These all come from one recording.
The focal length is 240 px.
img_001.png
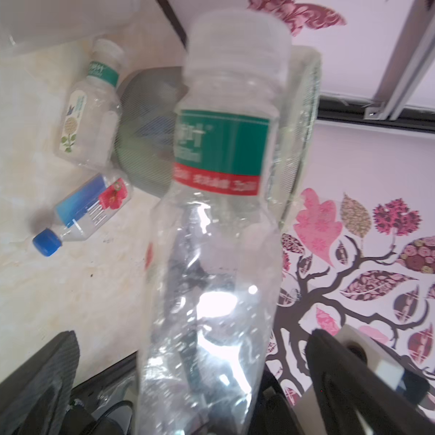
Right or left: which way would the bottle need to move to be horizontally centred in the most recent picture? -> right
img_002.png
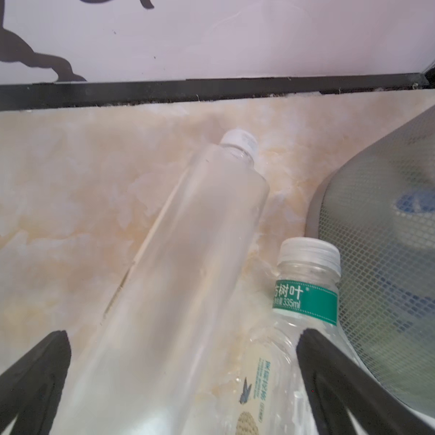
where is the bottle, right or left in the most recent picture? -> left
